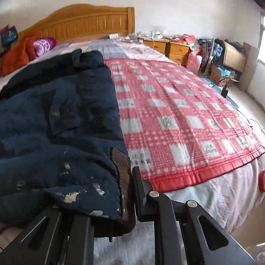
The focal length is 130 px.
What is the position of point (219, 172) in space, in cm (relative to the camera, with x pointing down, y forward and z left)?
(7.7, 19.3, -17.4)

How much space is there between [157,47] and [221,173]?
1958mm

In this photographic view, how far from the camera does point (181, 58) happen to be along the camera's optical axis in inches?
70.23

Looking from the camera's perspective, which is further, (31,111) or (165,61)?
(165,61)

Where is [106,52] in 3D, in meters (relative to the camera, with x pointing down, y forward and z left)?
(-0.618, 0.798, 0.190)

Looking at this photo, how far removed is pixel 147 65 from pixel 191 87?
0.913ft

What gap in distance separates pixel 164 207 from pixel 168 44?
2.166m

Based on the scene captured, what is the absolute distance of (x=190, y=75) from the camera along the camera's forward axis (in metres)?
0.553

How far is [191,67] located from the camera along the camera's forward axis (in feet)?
5.971

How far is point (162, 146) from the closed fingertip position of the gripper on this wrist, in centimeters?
11.4

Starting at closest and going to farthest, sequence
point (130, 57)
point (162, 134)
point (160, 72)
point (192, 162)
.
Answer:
point (192, 162) < point (162, 134) < point (160, 72) < point (130, 57)

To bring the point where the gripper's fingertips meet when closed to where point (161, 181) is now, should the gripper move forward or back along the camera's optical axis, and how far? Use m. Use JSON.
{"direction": "forward", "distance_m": 0.052}

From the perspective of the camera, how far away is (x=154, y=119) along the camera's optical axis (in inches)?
10.73

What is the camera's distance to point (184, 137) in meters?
0.245

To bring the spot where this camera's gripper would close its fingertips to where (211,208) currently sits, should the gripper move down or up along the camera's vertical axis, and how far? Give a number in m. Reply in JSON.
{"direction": "down", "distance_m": 0.083}

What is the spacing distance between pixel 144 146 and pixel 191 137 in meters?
0.109

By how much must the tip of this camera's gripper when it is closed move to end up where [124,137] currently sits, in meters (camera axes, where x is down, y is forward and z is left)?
(-0.031, 0.104, 0.009)

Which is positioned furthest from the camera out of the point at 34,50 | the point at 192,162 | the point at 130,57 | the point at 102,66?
the point at 34,50

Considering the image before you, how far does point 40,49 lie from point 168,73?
1.631m

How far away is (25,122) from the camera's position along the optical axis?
7.92 inches

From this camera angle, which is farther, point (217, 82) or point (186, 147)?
point (217, 82)

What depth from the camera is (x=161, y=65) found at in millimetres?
610

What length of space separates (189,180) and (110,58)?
2.381 ft

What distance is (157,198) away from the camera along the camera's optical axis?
0.233ft

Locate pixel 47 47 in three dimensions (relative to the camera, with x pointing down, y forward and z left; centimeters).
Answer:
(-120.7, 112.4, 115.4)

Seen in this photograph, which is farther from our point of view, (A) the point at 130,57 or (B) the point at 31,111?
(A) the point at 130,57

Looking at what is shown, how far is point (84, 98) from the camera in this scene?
255mm
